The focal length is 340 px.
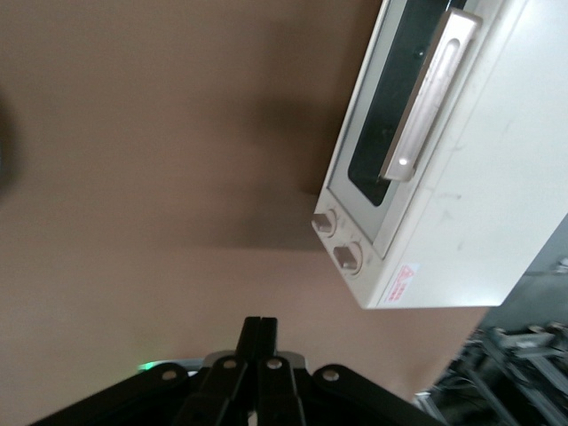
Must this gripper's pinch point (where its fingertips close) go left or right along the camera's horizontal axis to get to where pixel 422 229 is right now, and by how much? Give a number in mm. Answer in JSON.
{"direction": "right", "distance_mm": 135}

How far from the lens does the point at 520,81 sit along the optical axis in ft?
0.86

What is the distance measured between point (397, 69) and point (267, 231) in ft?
0.93

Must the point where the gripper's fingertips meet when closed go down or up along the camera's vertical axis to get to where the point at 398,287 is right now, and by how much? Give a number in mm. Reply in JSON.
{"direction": "down", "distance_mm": 24}

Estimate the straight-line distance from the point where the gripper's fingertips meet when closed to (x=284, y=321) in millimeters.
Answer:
517

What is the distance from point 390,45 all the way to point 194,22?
214mm

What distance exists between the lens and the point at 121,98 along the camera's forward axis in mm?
377

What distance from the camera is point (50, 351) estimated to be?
1.740ft

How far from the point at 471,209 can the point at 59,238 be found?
1.599 ft

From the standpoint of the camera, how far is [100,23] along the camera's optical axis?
33.7 cm

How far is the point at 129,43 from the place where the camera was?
352 mm

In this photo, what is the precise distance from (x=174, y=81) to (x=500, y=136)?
13.07 inches

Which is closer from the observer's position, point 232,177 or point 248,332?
point 248,332

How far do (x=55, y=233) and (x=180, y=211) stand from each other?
0.517 ft

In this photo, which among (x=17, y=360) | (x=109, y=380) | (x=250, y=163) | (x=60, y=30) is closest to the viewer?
(x=60, y=30)

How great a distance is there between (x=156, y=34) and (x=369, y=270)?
332mm

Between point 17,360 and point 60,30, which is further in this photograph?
point 17,360

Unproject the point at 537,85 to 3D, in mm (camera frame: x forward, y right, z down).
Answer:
(269, 198, -102)

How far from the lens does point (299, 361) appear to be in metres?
0.13

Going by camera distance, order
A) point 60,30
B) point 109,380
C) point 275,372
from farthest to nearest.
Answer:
point 109,380
point 60,30
point 275,372

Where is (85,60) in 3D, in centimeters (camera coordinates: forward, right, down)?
(34.9, -20.9, -15.8)

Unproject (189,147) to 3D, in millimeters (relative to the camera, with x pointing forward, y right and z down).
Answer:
(426, -123, -82)

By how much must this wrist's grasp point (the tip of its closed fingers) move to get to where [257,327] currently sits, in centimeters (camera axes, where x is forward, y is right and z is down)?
(-1.7, -0.2, -0.8)

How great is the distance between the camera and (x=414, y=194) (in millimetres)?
302

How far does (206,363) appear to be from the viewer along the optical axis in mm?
113

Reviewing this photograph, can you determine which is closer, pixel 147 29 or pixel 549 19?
pixel 549 19

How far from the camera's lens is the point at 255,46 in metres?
0.39
